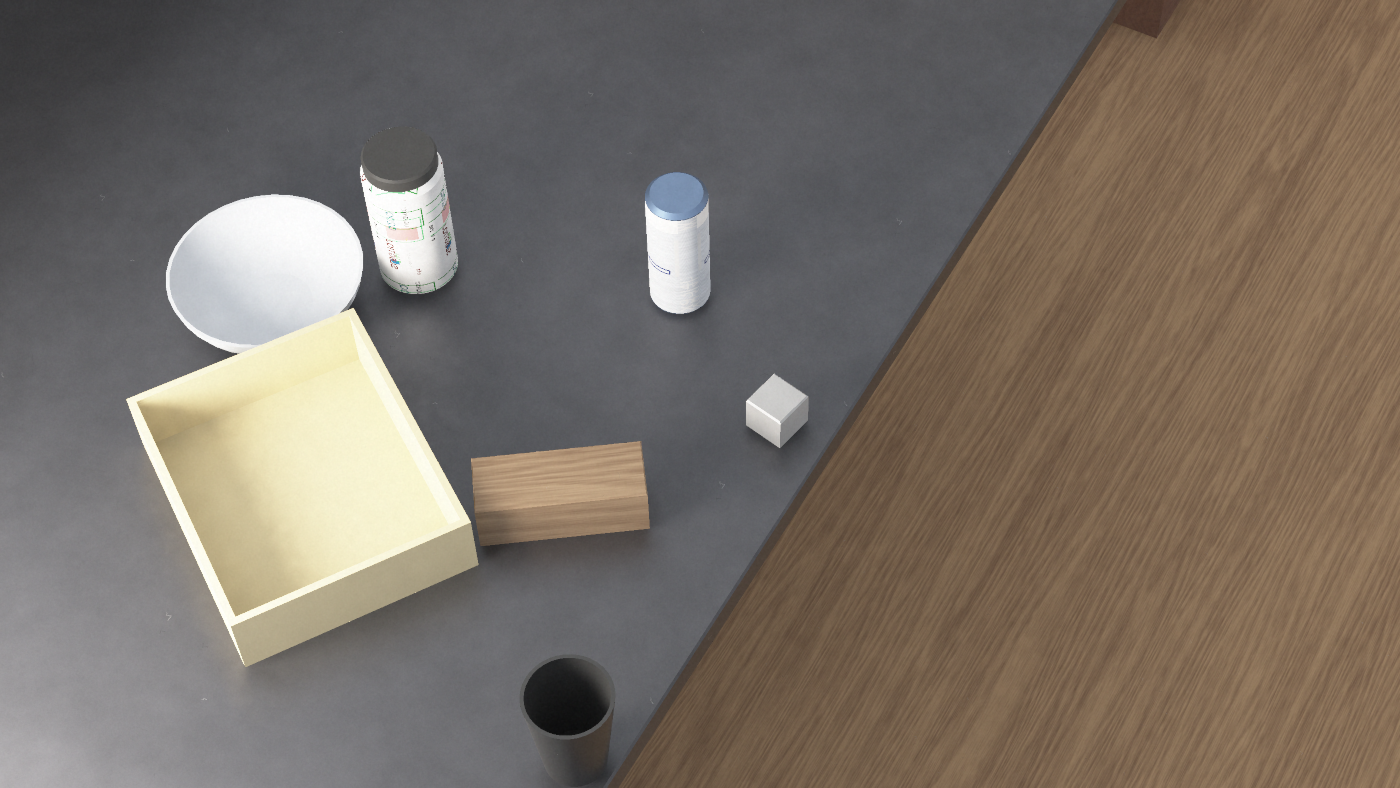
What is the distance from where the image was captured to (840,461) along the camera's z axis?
2637mm

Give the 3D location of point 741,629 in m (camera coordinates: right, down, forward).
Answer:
(0.045, 0.258, 2.508)

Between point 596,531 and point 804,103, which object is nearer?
point 596,531

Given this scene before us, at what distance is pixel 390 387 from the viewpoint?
6.159 ft

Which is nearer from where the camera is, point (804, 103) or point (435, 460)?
point (435, 460)

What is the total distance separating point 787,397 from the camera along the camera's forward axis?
1.90m

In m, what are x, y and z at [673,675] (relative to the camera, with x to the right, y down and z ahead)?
(-0.021, 0.220, 1.788)

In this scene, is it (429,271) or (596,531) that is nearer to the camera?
(596,531)

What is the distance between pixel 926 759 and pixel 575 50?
829mm

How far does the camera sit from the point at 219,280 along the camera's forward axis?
2.02 meters

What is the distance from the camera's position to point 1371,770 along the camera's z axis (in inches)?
94.31

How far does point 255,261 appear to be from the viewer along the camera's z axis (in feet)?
6.66

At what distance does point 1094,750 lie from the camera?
2.42 metres

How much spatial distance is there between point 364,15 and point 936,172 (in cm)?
58.1

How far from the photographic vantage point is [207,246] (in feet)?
6.60

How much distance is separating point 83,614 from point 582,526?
0.40 metres

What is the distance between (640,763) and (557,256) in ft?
2.10

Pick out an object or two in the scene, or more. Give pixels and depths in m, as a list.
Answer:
- cup (568, 710): 1.737 m
